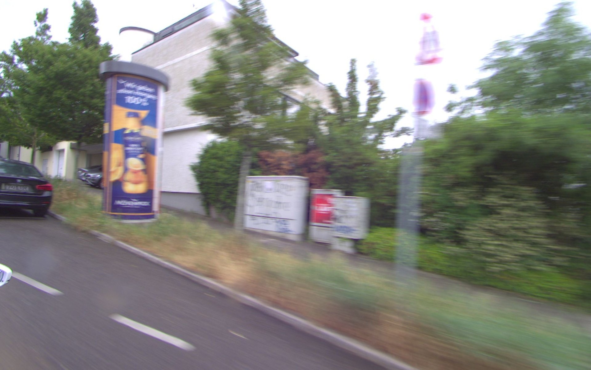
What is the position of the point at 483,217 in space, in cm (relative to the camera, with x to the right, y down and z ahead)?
(398, 50, 650)

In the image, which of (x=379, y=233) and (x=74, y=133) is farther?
(x=74, y=133)

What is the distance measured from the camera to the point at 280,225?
887 cm

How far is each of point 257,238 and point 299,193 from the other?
1.70 meters

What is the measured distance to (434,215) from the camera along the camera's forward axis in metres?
7.02

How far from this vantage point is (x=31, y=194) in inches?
306

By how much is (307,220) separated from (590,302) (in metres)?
6.49

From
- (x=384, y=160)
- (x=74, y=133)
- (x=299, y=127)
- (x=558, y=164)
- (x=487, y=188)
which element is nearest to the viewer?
(x=299, y=127)

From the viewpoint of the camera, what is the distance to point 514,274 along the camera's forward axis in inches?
231

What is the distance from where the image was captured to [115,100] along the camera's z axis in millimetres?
7539

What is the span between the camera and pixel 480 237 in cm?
633

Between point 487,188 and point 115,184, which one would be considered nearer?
point 487,188

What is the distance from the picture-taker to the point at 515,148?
6.27 m

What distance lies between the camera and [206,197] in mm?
11338

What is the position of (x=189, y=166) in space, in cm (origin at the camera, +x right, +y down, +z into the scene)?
(-442, -107, 1247)

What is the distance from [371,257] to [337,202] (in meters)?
1.57

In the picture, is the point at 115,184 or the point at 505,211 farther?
the point at 115,184

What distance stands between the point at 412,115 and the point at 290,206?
5.78 metres

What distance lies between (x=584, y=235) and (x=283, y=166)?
7466mm

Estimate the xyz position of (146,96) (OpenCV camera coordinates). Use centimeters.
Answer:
(-386, -239, 780)

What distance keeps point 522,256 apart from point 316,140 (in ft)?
19.1

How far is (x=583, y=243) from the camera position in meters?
6.54

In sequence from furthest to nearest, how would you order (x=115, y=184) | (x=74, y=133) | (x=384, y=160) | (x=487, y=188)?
(x=74, y=133)
(x=384, y=160)
(x=115, y=184)
(x=487, y=188)
